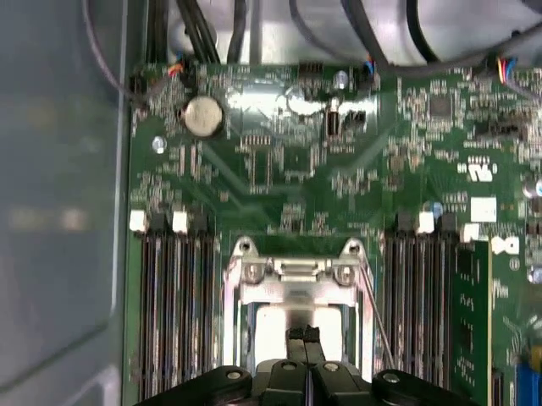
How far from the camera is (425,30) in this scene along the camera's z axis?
18.8 centimetres

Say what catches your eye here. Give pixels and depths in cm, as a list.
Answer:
- green motherboard (288, 161): 17.4 cm

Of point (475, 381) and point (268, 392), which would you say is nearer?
point (268, 392)

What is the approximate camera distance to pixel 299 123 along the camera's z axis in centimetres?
17.5

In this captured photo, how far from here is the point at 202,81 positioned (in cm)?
17.7

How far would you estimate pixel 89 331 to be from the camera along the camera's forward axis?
14.7cm

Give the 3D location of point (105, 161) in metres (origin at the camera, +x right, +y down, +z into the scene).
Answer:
(-0.078, -0.023, 0.160)

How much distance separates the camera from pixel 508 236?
17.0 cm

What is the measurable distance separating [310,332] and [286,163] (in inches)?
3.27

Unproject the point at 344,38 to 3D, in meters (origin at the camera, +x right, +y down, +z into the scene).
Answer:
(0.043, -0.098, 0.190)

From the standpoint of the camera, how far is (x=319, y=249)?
0.565ft

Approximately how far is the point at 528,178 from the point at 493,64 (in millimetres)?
61

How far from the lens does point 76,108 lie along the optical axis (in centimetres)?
13.7

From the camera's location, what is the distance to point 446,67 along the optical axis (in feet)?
0.55

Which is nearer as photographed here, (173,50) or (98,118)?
(98,118)

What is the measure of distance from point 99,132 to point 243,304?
0.11 meters

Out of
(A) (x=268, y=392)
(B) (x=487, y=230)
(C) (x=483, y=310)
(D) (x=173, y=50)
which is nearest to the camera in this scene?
(A) (x=268, y=392)
